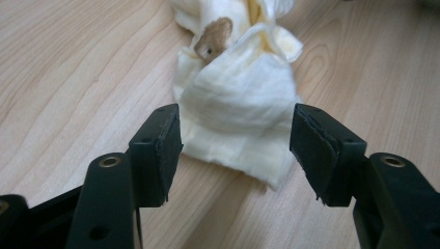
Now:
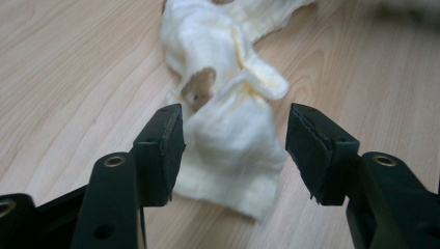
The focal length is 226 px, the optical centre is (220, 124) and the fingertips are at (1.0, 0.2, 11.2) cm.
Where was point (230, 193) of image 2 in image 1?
[244, 156]
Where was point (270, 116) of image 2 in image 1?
[290, 73]
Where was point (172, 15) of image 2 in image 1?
out of view
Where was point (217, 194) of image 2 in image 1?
[229, 156]
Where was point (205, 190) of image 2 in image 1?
[217, 152]
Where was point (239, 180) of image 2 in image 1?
[253, 142]
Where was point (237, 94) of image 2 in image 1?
[254, 48]
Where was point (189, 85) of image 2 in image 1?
[203, 38]
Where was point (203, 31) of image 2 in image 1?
out of view
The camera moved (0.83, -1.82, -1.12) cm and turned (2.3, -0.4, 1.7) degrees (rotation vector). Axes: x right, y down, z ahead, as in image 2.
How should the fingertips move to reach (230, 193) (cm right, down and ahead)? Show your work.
Match in image 1: (244, 156)
Lens distortion: small
With the camera's turn undone = (244, 156) rotated by (-2.3, 0.4, -1.7) degrees = (247, 165)
Disparity in y = 165 - 193 = -28 px
Pixels from centre = 165 - 124 = 41 px
Depth = (focal length × move down - pixels from centre × move ahead) / disparity = (226 × (-1.82) - 41 × (-1.12)) / (-28) = (-411.32 - (-45.92)) / (-28) = -365.4 / (-28) = 13.0 cm
Right of the camera = (x - centre x) × depth / focal length = (230 - 220) × 13.0 / 226 = 0.6 cm
Down from the camera = (y - centre y) × depth / focal length = (193 - 124) × 13.0 / 226 = 4.0 cm
From the fingertips = (right, down, depth) - fingertips = (0.6, 4.0, 13.0) - (1.0, 0.2, 11.2) = (-0.4, 3.8, 1.8) cm
Between the fingers? no
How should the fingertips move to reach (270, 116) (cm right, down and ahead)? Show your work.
Match in image 1: (290, 73)
Lens distortion: small
With the camera's turn undone = (290, 73) rotated by (-2.3, 0.4, -1.7) degrees = (290, 80)
Disparity in y = 80 - 116 = -36 px
Pixels from centre = 80 - 124 = -44 px
Depth = (focal length × move down - pixels from centre × move ahead) / disparity = (226 × (-1.82) - (-44) × (-1.12)) / (-36) = (-411.32 - 49.28) / (-36) = -460.6 / (-36) = 12.8 cm
Right of the camera = (x - centre x) × depth / focal length = (270 - 220) × 12.8 / 226 = 2.8 cm
Down from the camera = (y - centre y) × depth / focal length = (116 - 124) × 12.8 / 226 = -0.5 cm
From the fingertips = (right, down, depth) - fingertips = (2.8, -0.5, 12.8) - (1.0, 0.2, 11.2) = (1.8, -0.7, 1.6) cm
Between the fingers? no
